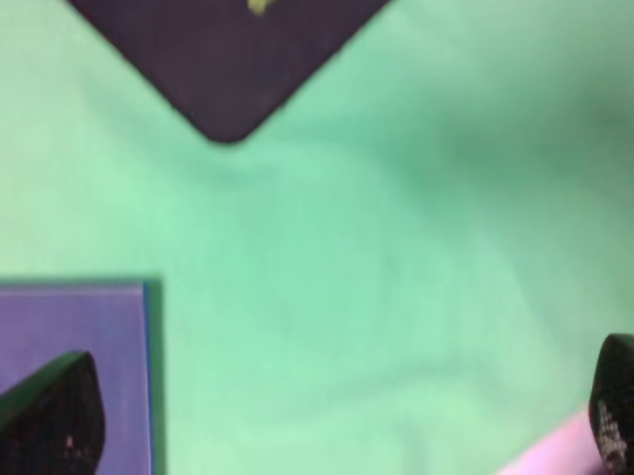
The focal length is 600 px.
### please estimate depth for the point at (432,427)
(Unit: cm) Return JSON.
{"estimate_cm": 38.6}

### Find the distance between the point at (587,253) and the camera. (Unit: cm) Return JSON.
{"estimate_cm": 38.0}

### Quick one: depth of the point at (594,144)? (Unit: cm) Return JSON.
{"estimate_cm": 36.9}

### does the camera sit more than 20 cm from the point at (54,25)
Return JSON.
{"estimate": true}

### How far into the scene is the point at (34,96), counting from the camera? (Unit: cm) Return JSON.
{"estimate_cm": 33.2}

### What's the distance from my viewpoint to the point at (468,391)? (Unit: cm) Return JSON.
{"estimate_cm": 38.5}

### How long would a straight line from the point at (54,25) to the point at (563,74) be? (Unit: cm) Return JSON.
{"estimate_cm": 29.0}

